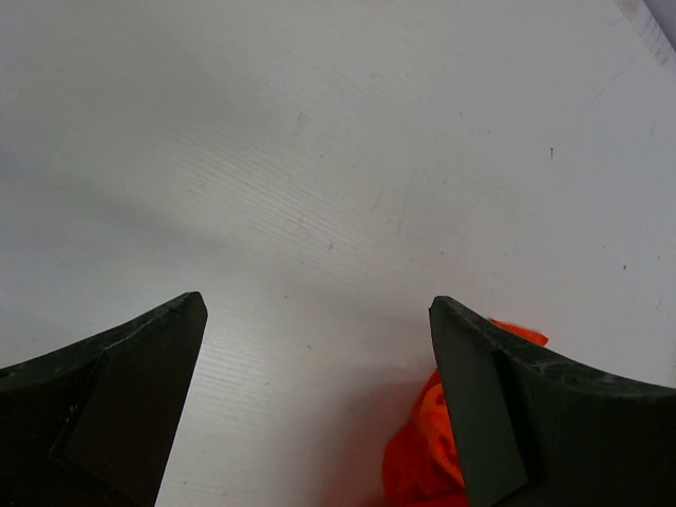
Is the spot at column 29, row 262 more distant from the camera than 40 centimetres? No
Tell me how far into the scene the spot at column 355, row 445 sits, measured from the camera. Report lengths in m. The spot at column 355, row 445 sits about 0.371 metres away.
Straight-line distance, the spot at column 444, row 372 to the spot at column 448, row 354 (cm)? About 0.8 centimetres.
